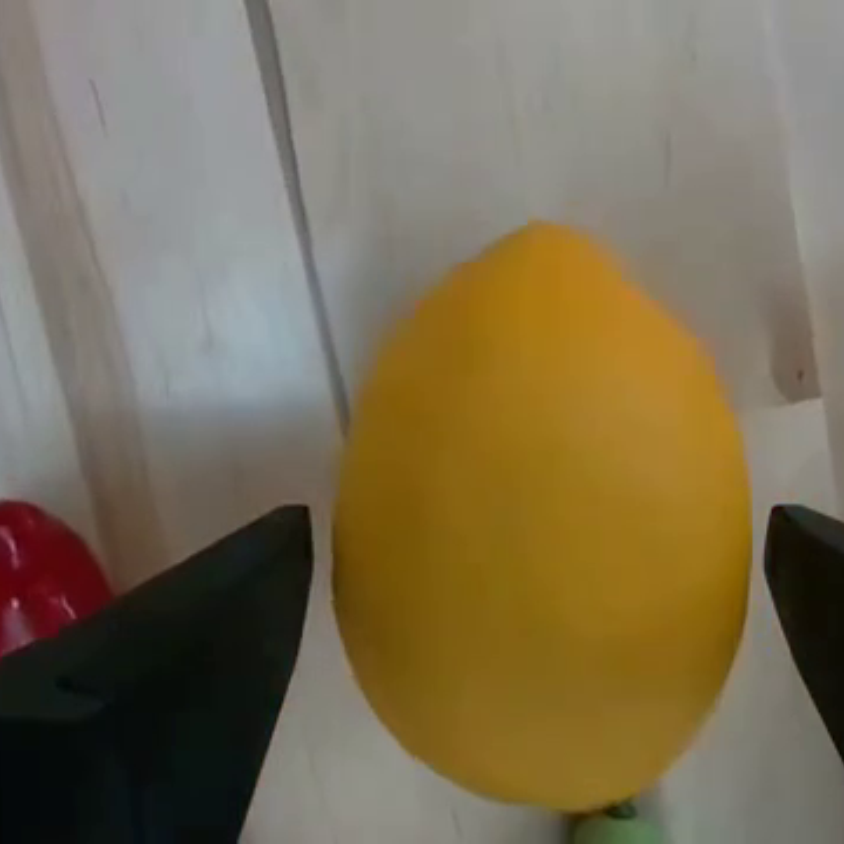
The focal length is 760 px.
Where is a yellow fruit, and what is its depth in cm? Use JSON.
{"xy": [545, 512], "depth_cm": 8.6}
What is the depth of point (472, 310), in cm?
9.3
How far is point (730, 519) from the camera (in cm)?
9.3
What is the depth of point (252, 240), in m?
0.13
